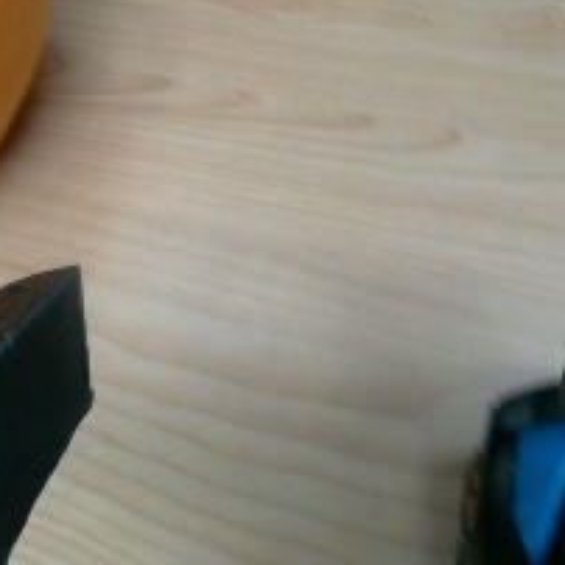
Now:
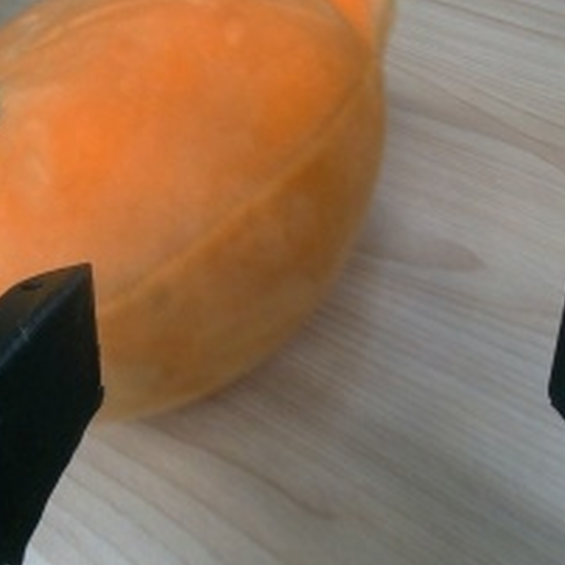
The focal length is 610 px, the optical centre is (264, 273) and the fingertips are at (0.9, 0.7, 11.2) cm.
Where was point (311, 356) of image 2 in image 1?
[34, 170]
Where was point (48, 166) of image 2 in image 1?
out of view
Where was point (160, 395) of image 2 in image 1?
out of view
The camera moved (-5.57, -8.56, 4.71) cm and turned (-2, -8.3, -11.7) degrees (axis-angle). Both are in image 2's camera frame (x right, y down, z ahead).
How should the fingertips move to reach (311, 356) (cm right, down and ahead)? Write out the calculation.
Match in image 1: (34, 170)
Lens distortion: small
With the camera's turn undone = (34, 170) rotated by (2, 8.3, 11.7) degrees = (155, 118)
Shift in y = 118 - 356 = -238 px
Pixels from centre = 118 - 273 = -155 px
Depth = (focal length * move down - pixels from centre * move ahead) / shift = (610 * (-8.56) - (-155) * 4.71) / (-238) = (-5221.6 - (-730.05)) / (-238) = -4491.55 / (-238) = 18.9 cm
Right of the camera = (x - centre x) * depth / focal length = (311 - 264) * 18.9 / 610 = 1.5 cm
Down from the camera = (y - centre y) * depth / focal length = (356 - 273) * 18.9 / 610 = 2.6 cm
Offset = (right, down, depth) - fingertips = (1.5, 2.6, 18.9) - (0.9, 0.7, 11.2) = (0.6, 1.9, 7.7) cm
Between the fingers? no
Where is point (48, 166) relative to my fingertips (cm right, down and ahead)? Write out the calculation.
Match in image 1: out of view, so can't triangulate
Depth by eye ≈ 11.5 cm
Right of the camera = (x - centre x) * depth / focal length = (48 - 264) * 11.5 / 610 = -4.1 cm
Down from the camera = (y - centre y) * depth / focal length = (166 - 273) * 11.5 / 610 = -2.0 cm
Offset = (right, down, depth) - fingertips = (-4.1, -2.0, 11.5) - (0.9, 0.7, 11.2) = (-5.0, -2.7, 0.3) cm
Between the fingers? no
